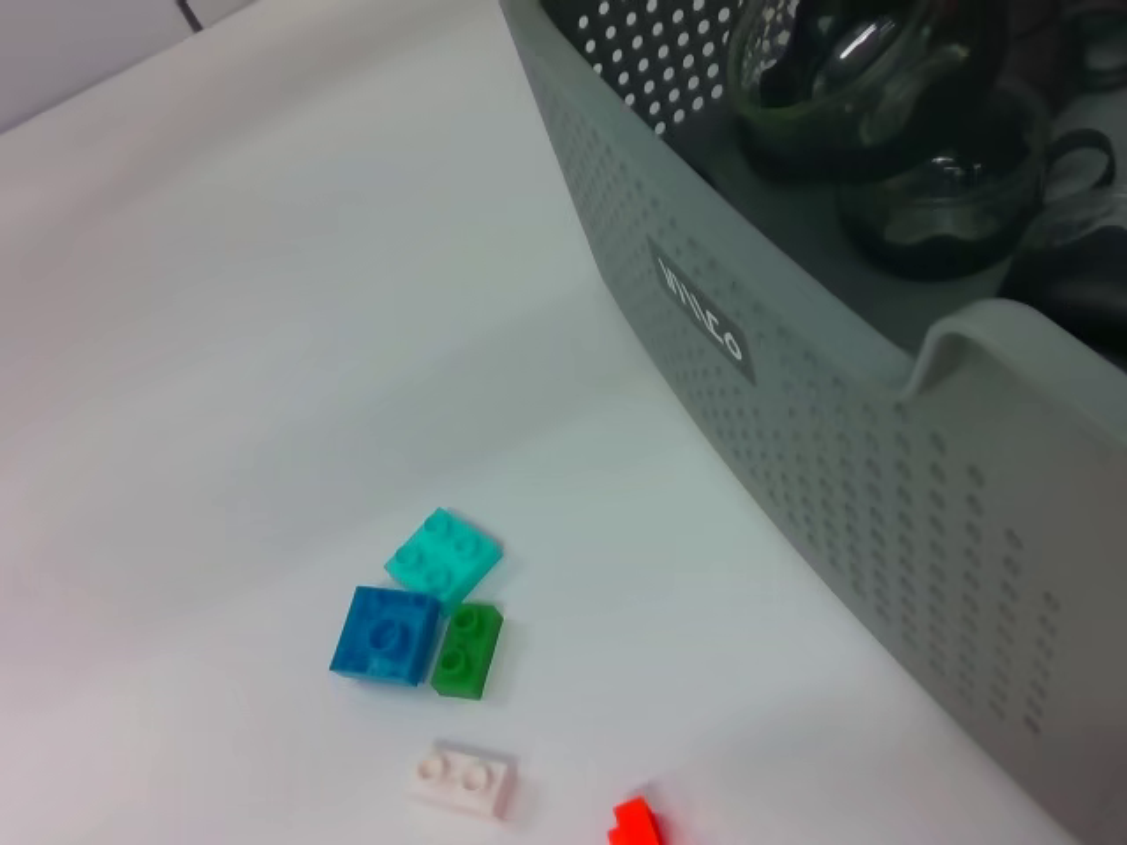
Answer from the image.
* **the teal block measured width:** 1.3 inches
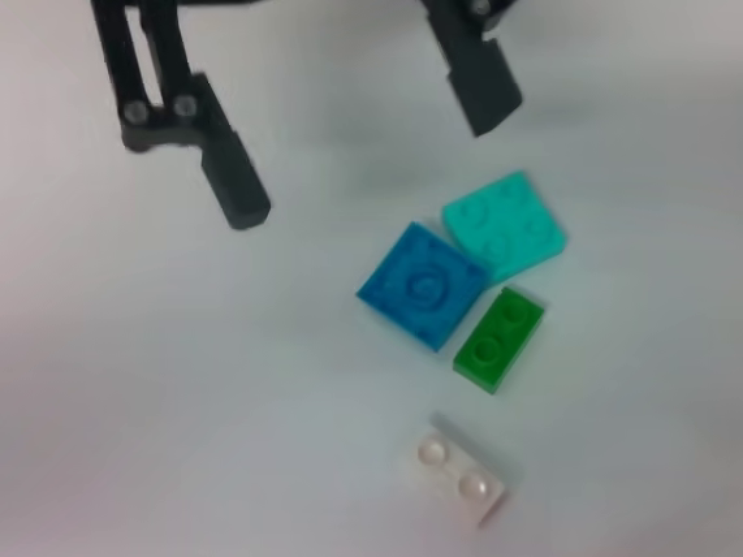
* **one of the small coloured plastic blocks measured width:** 1.3 inches
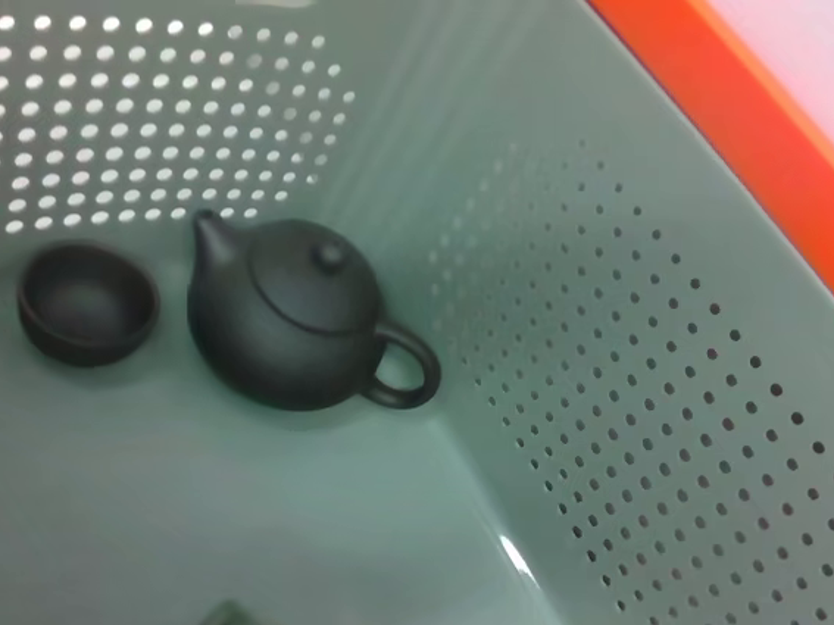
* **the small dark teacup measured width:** 1.9 inches
